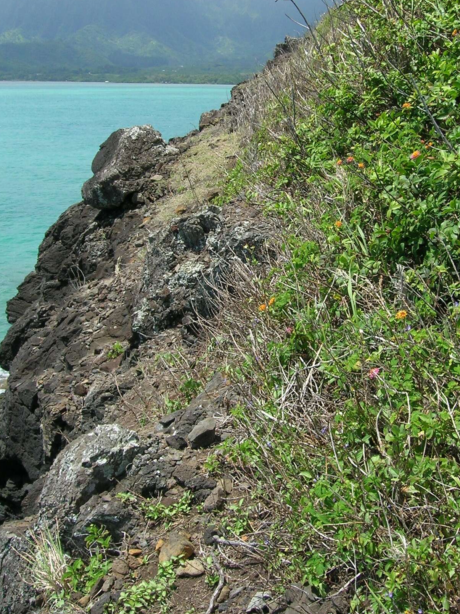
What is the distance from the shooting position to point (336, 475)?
10.2 ft

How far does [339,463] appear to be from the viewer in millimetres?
3056

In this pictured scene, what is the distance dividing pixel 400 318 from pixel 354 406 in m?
0.53

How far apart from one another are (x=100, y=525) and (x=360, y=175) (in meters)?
2.80

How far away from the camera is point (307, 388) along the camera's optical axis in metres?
3.73

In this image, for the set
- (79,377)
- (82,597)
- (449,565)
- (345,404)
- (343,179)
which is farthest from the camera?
(79,377)

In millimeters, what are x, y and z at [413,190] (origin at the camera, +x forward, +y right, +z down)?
(3815, 1093, -692)

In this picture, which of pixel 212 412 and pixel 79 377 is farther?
pixel 79 377

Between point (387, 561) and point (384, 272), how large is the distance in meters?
1.76

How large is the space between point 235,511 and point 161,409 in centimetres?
188

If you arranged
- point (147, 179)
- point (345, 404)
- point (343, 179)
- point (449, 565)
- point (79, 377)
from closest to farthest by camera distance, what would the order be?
1. point (449, 565)
2. point (345, 404)
3. point (343, 179)
4. point (79, 377)
5. point (147, 179)

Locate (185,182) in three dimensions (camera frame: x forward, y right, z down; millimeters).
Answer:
(10877, -729, -2065)

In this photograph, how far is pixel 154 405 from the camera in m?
5.63

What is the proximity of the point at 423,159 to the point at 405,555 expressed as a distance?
2327 mm

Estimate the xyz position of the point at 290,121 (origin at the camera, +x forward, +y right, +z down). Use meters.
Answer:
(6.91, 0.65, -1.99)

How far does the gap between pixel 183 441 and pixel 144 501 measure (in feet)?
1.59

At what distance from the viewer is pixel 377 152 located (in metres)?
4.39

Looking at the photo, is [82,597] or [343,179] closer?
[82,597]

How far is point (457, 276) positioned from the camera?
3399mm

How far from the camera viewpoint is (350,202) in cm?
453

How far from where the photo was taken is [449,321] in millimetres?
3161

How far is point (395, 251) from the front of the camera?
155 inches
